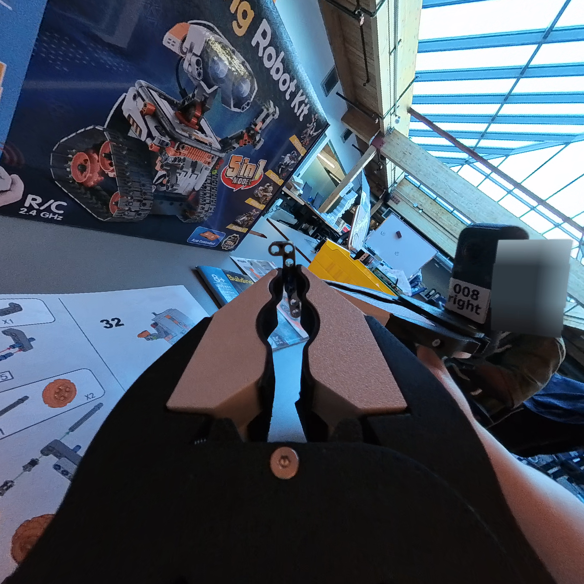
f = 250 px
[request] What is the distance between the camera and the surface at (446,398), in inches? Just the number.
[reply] 2.6
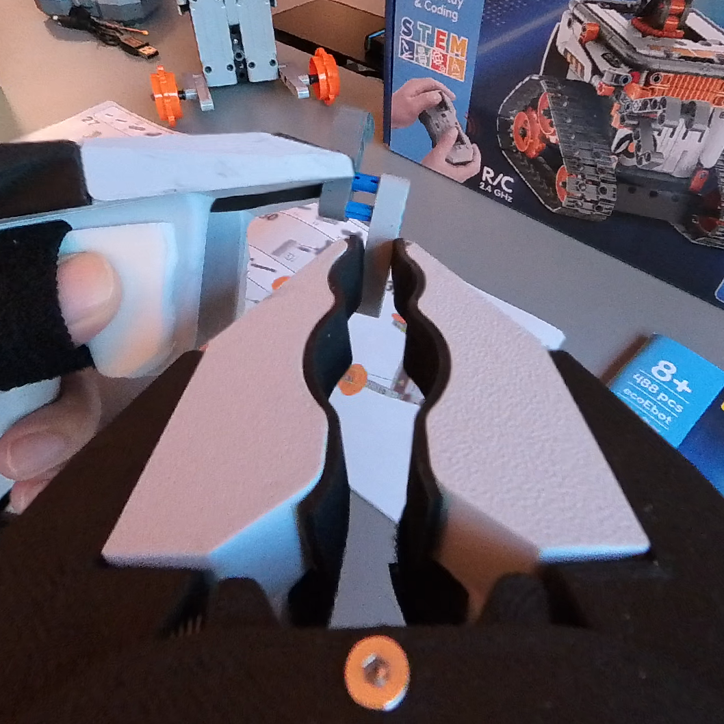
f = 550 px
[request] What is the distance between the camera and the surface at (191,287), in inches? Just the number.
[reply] 5.7
